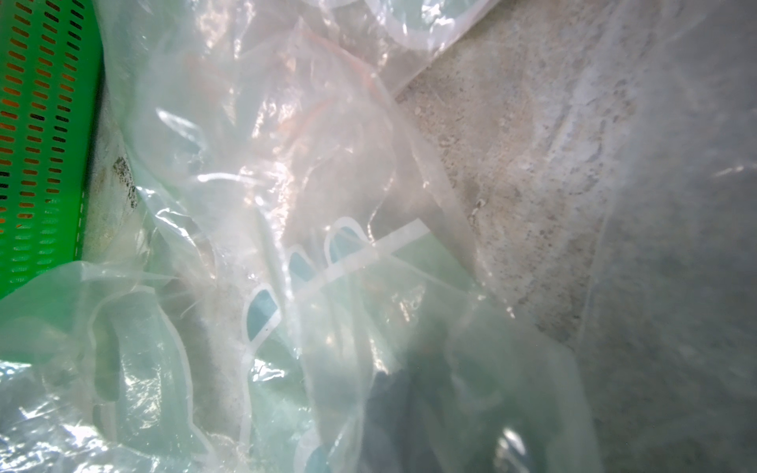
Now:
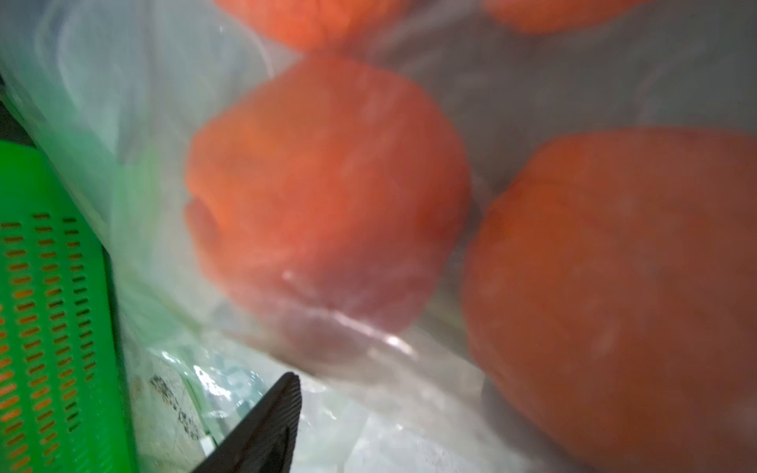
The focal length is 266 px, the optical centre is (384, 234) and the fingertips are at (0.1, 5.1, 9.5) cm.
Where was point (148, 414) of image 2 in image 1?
[104, 205]
